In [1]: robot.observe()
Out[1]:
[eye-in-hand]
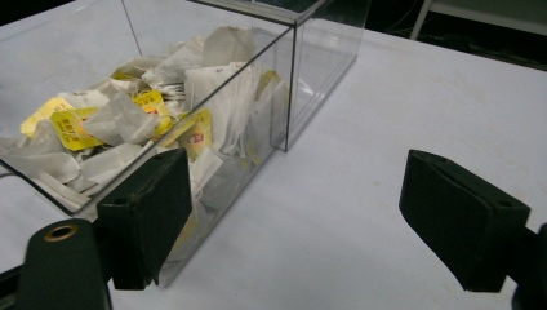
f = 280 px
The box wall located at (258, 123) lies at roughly 189 mm from the camera.
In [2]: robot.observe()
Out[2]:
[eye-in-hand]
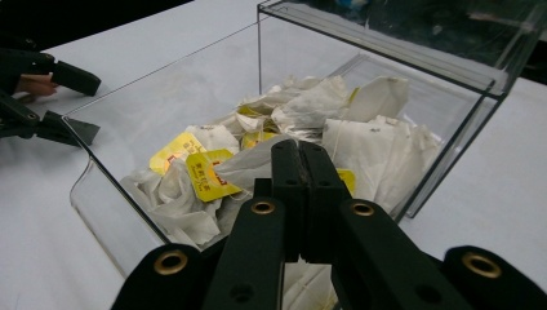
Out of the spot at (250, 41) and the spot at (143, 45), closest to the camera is the spot at (250, 41).
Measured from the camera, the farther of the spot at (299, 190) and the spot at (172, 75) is the spot at (172, 75).
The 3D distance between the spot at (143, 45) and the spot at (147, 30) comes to 47 mm.
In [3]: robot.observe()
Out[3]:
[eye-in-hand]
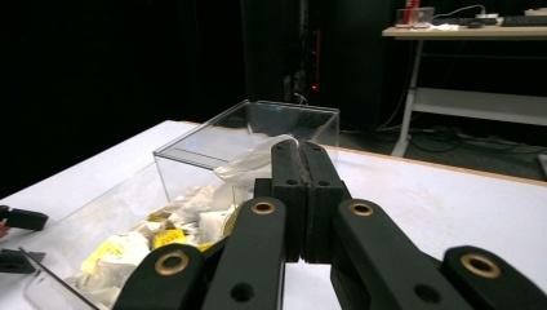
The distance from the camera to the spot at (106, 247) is 257 mm.
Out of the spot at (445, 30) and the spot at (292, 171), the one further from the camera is the spot at (445, 30).
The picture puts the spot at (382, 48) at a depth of 1440 mm.
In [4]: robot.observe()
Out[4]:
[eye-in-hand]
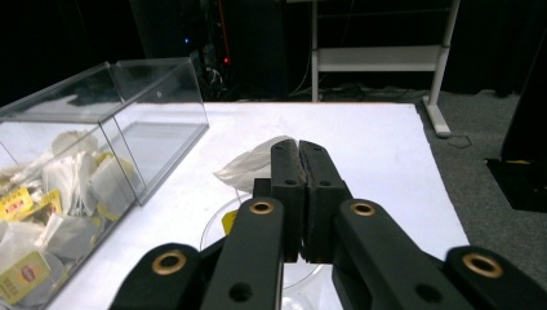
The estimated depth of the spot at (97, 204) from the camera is 270 mm.
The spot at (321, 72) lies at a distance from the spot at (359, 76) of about 302 mm.
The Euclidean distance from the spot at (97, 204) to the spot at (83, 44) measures 1448 mm.
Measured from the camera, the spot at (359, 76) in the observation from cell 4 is 2169 mm away.
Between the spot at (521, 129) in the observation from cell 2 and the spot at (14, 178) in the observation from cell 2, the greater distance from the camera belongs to the spot at (521, 129) in the observation from cell 2.
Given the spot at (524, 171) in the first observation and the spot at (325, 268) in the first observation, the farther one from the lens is the spot at (524, 171) in the first observation.
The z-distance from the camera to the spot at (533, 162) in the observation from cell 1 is 238 mm.
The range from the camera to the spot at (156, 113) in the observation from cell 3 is 1401 mm.
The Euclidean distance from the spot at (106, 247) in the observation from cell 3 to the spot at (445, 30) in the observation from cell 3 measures 1387 mm.
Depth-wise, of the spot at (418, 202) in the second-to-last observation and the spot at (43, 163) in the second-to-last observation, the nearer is the spot at (418, 202) in the second-to-last observation.
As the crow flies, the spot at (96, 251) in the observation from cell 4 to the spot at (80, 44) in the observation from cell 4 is 1459 mm.
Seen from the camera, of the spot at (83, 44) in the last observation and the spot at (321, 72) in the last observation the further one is the spot at (321, 72) in the last observation.
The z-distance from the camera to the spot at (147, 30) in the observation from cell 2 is 417 mm.
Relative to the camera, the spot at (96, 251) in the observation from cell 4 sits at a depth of 272 mm.
